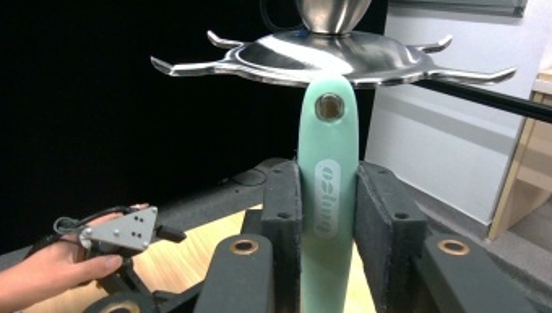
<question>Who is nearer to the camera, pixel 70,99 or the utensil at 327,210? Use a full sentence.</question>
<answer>Checking pixel 70,99 against the utensil at 327,210, the one with less depth is the utensil at 327,210.</answer>
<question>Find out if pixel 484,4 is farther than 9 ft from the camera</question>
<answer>No.</answer>
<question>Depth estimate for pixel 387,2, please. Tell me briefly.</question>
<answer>The distance between the lens and pixel 387,2 is 4.5 ft.</answer>
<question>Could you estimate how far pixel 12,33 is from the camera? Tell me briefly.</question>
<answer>The range from the camera to pixel 12,33 is 3.7 ft.</answer>
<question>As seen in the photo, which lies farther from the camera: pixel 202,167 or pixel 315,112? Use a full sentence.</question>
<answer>Of the pair pixel 202,167 and pixel 315,112, the one farther out is pixel 202,167.</answer>
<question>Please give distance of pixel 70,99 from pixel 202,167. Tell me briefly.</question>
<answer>Going straight from pixel 70,99 to pixel 202,167 covers 2.1 ft.</answer>
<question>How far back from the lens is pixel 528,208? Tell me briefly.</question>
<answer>Pixel 528,208 sits 5.4 ft from the camera.</answer>
